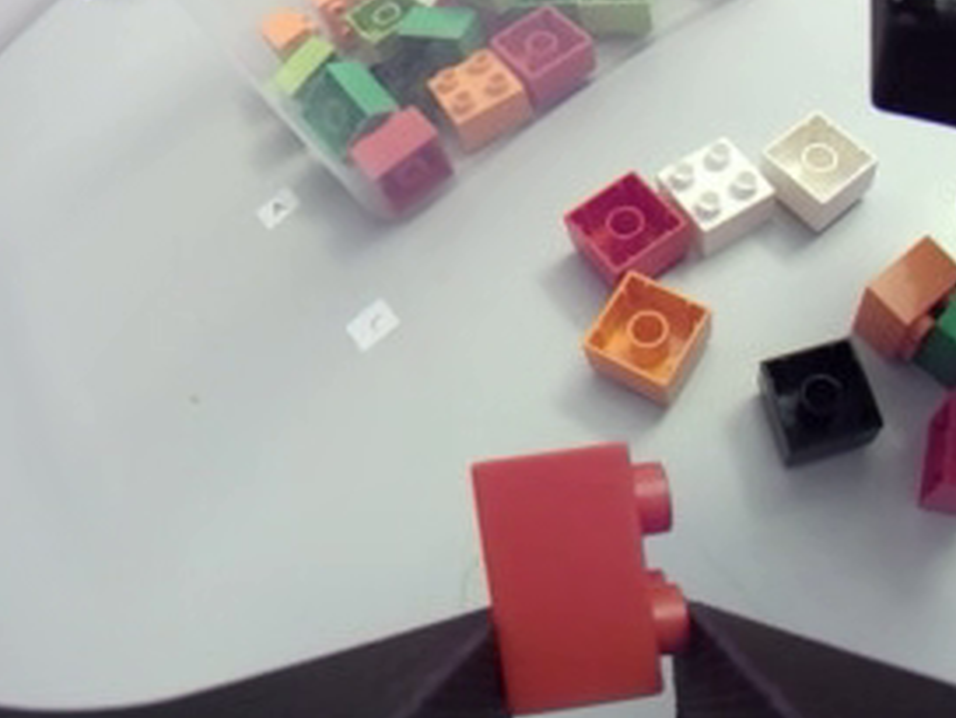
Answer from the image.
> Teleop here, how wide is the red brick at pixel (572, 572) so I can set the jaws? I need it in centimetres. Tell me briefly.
The red brick at pixel (572, 572) has a width of 1.9 cm.
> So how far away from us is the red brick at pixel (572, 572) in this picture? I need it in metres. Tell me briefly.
The distance between the lens and the red brick at pixel (572, 572) is 0.091 m.
